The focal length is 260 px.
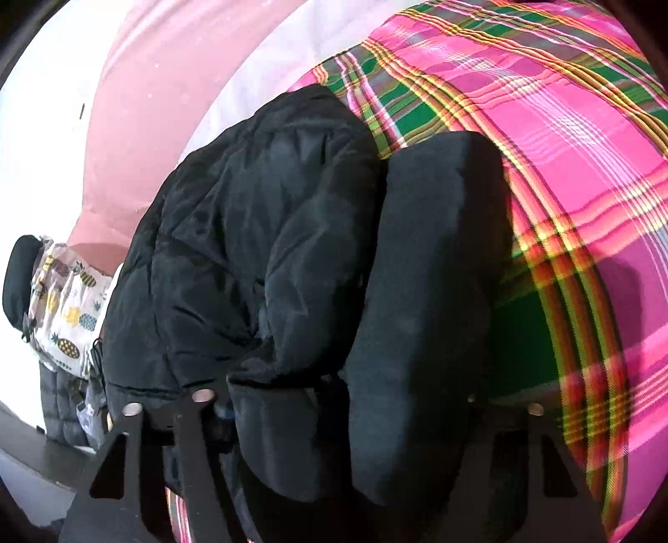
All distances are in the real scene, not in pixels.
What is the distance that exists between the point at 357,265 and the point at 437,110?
166 mm

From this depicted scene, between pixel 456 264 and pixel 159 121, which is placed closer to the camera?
pixel 456 264

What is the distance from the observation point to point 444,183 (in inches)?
3.30

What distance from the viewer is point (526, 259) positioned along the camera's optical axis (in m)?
0.085

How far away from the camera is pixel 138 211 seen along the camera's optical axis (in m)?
0.898

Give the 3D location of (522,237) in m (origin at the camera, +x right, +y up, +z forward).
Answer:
(0.083, 0.019, 0.089)

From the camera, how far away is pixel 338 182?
0.332 feet

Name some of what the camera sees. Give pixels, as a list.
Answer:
- wall [50,125]

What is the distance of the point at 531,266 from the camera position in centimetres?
8.2

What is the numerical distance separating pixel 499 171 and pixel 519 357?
8.7 centimetres

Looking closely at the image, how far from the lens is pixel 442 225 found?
0.255 ft

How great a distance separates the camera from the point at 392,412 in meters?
0.060

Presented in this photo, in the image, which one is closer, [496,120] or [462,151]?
[462,151]

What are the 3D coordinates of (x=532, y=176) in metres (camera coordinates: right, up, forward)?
(0.100, 0.052, 0.092)

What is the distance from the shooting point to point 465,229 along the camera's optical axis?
76mm

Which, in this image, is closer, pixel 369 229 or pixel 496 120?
pixel 369 229

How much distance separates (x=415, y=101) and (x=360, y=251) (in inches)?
7.54

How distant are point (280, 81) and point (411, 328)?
0.712m
